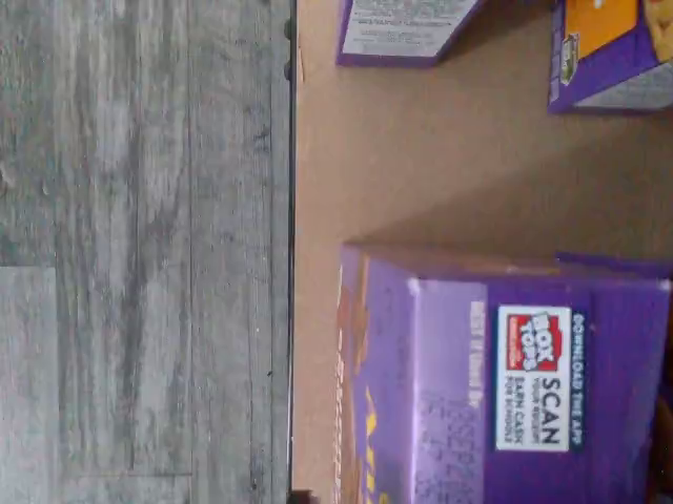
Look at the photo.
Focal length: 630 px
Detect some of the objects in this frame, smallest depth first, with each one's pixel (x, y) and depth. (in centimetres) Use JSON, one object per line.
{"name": "purple snack box", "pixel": [460, 379], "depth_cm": 10.9}
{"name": "purple snack box", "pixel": [632, 72], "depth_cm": 23.1}
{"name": "purple snack box", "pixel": [372, 33], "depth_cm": 25.1}

